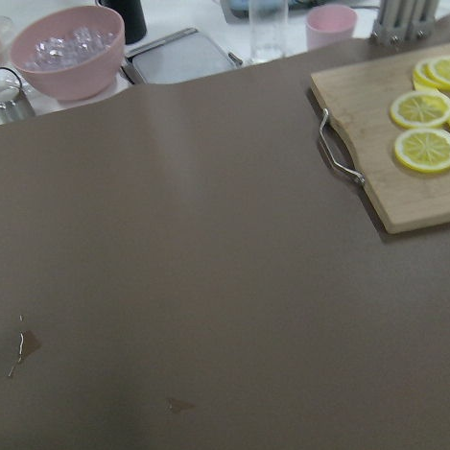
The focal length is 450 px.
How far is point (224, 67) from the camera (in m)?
0.717
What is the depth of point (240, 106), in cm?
55.4
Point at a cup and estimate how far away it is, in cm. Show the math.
Pixel: (330, 23)
Opposite edges: (306, 29), (356, 18)
Size in pixels = √((356 − 306)² + (29 − 18)²) = 51 px
Real size ≈ 7.6 cm
Distance = focal length × real size ÷ size in pixels = 450 × 7.6 ÷ 51 = 67.1 cm
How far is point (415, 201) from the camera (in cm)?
41.3
